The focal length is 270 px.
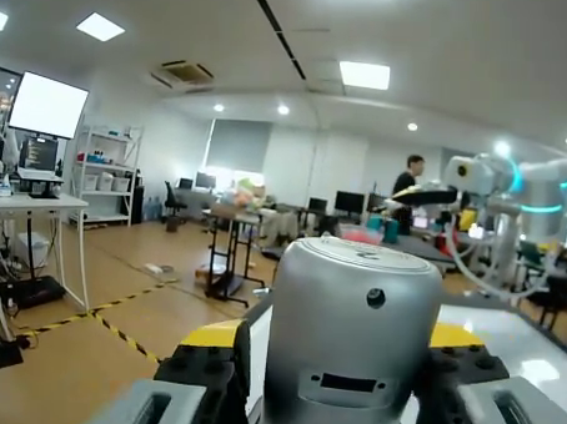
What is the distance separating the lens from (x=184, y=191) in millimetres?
5343

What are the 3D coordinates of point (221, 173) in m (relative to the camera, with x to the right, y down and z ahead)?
(-1.292, -0.771, 5.342)

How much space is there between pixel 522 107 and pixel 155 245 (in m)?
5.335

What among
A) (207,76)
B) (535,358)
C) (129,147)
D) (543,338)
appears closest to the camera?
(535,358)

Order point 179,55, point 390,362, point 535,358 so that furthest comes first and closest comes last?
point 179,55
point 535,358
point 390,362

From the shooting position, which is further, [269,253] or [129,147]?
[129,147]

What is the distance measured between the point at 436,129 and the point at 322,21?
2.914 m

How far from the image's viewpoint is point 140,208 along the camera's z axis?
4.537m

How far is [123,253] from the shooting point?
2.755m

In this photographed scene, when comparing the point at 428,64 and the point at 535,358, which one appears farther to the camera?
the point at 428,64

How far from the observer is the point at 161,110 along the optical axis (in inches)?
182.63

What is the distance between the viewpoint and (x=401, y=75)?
2.684 metres

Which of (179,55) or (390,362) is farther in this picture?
(179,55)

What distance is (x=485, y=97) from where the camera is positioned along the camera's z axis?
240.1 cm

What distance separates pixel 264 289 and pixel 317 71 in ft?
9.039

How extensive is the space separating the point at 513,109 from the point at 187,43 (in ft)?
14.252

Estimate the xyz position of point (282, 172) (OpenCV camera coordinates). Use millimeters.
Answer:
(-21, -763, 5142)

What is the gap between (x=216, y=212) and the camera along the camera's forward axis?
6.956 ft

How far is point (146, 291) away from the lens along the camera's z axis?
202.9 centimetres

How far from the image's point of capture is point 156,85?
163.51 inches

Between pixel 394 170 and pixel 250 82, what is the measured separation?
3.111 metres

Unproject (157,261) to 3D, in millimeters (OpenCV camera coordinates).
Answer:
(-1489, 562, 2822)

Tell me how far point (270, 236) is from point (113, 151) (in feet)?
10.624
